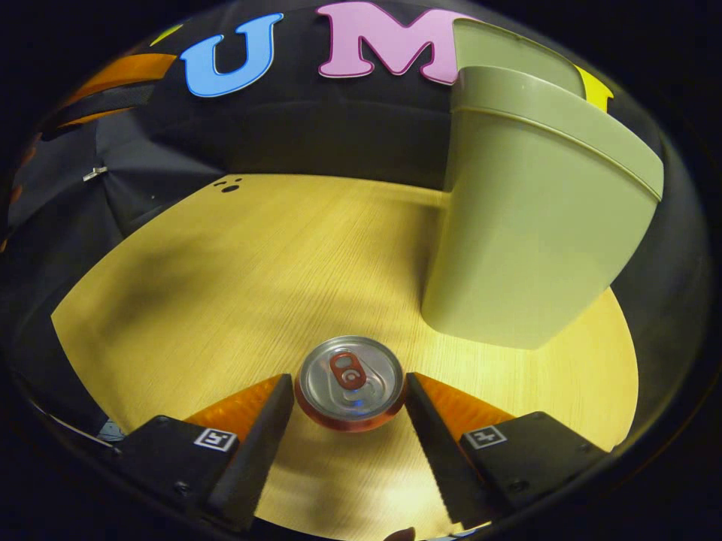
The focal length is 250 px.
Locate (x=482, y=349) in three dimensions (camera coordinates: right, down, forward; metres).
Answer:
(0.138, 0.098, 0.232)

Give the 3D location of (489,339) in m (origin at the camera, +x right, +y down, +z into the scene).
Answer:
(0.147, 0.087, 0.235)

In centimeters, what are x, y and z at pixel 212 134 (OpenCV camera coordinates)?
(-43.9, -47.6, 51.0)

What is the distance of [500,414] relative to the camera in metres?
0.08

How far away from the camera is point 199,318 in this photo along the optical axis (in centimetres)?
25.6

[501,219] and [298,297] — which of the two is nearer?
[501,219]

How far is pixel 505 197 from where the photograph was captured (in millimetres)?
139

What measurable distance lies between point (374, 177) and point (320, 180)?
15.0 cm

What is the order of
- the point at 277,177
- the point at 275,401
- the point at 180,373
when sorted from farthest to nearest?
the point at 277,177
the point at 180,373
the point at 275,401

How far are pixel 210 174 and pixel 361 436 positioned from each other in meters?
0.93

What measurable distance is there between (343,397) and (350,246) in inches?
11.60

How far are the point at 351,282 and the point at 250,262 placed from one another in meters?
0.17

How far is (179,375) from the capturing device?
18.8 cm

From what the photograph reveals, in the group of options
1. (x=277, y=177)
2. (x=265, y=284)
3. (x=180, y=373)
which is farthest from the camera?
(x=277, y=177)

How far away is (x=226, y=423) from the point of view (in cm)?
7.3

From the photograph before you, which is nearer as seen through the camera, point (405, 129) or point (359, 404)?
point (359, 404)

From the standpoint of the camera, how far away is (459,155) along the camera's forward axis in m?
0.15

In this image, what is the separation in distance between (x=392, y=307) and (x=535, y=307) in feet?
0.55

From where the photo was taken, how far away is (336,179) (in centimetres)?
63.0

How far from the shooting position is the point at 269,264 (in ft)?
1.13

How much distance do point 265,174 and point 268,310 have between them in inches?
23.98

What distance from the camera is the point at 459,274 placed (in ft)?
0.68

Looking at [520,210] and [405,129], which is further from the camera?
[405,129]
